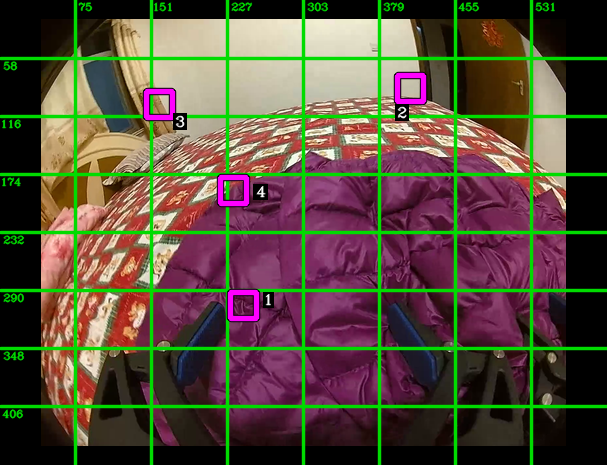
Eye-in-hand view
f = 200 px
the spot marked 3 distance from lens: 106.4 cm
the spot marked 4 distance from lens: 21.4 cm
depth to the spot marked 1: 12.5 cm
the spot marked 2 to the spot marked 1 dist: 229.1 cm
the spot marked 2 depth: 135.4 cm
